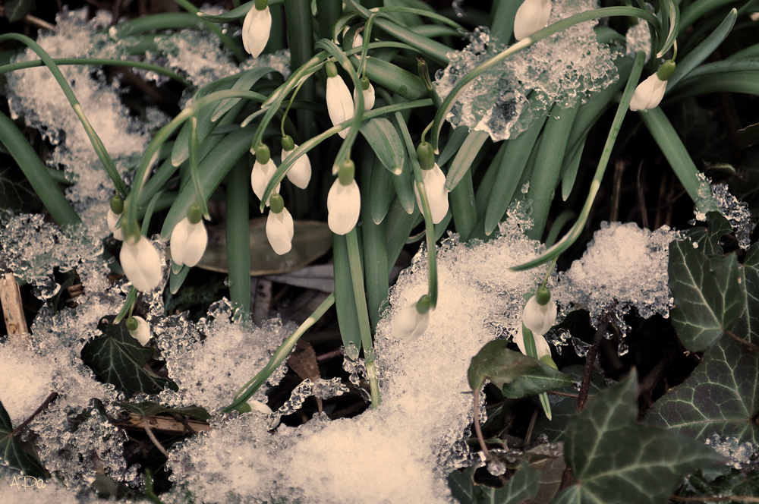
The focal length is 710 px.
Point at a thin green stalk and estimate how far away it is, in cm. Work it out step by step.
Pixel: (524, 45)
Opposite edges: (436, 114), (640, 9)
Apparent span = sqrt((640 - 436)^2 + (114 - 9)^2) = 229 px
Physical span ≈ 6.7 cm
Distance = focal length * physical span / apparent span = 710 * 6.7 / 229 = 20.8 cm
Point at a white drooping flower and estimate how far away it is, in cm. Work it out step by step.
Pixel: (338, 99)
Opposite edges: (331, 61), (345, 136)
Apparent span = sqrt((345 - 331)^2 + (136 - 61)^2) = 76 px
Physical span ≈ 2.3 cm
Distance = focal length * physical span / apparent span = 710 * 2.3 / 76 = 21.5 cm
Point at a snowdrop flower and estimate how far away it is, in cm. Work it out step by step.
Pixel: (432, 184)
Opposite edges: (423, 142), (439, 222)
Apparent span = sqrt((439 - 423)^2 + (222 - 142)^2) = 82 px
Physical span ≈ 2.4 cm
Distance = focal length * physical span / apparent span = 710 * 2.4 / 82 = 20.8 cm
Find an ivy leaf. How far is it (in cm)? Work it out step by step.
Pixel: (703, 295)
Opposite edges: (691, 244), (710, 346)
Apparent span = sqrt((710 - 691)^2 + (346 - 244)^2) = 104 px
Physical span ≈ 3.2 cm
Distance = focal length * physical span / apparent span = 710 * 3.2 / 104 = 21.8 cm
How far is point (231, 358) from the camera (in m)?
0.250
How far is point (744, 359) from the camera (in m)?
0.223
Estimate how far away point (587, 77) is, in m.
0.245
